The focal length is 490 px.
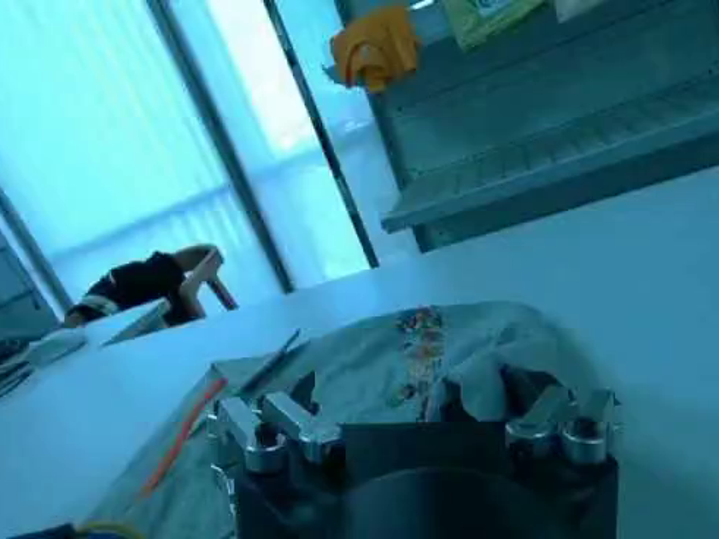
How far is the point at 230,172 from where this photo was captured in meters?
1.704

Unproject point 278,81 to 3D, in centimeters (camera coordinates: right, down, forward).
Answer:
(-24.9, -58.9, 155.3)

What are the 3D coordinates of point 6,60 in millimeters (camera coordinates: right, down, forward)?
(-1223, -725, 1791)

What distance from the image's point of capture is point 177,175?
5.818 ft

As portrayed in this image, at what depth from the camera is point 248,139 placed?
165.5 cm

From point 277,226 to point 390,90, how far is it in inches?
26.75

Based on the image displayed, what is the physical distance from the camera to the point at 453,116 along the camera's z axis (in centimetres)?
124.0

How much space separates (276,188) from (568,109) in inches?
37.80

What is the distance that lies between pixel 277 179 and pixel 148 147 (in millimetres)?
490

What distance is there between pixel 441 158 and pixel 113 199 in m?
1.280

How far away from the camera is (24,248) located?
203.7 centimetres

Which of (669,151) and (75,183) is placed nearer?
(669,151)

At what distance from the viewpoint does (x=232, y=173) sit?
5.593 feet

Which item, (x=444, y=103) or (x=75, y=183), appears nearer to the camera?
(x=444, y=103)

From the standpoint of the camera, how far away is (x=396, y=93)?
4.114 feet

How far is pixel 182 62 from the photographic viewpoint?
1.626 m

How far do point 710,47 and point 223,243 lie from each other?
1.562m

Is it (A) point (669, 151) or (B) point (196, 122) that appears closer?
(A) point (669, 151)

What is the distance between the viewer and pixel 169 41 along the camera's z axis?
63.54 inches

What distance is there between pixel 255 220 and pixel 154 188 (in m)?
0.404

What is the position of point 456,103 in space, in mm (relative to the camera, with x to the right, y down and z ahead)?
(248, -424, 1229)
